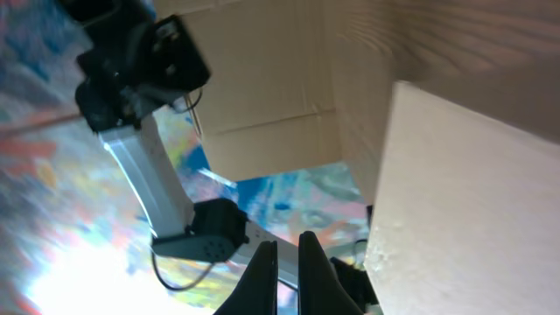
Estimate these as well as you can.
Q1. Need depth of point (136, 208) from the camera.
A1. Close to 1160 mm.

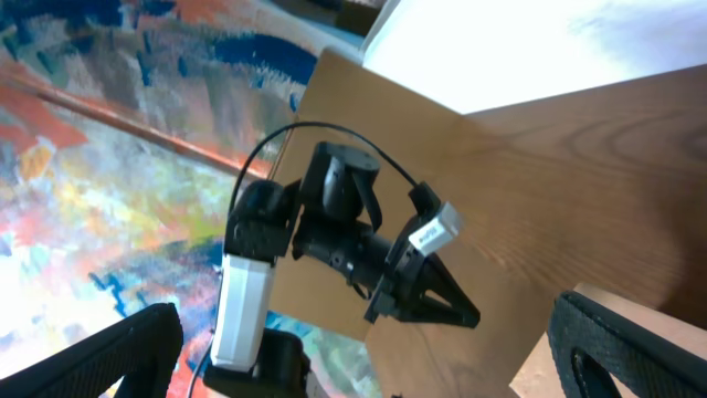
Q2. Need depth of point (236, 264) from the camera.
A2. Close to 382 mm.

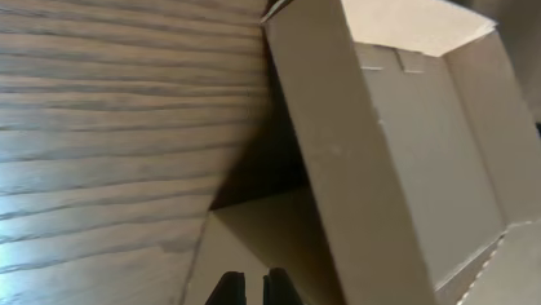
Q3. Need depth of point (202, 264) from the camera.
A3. Close to 221 mm.

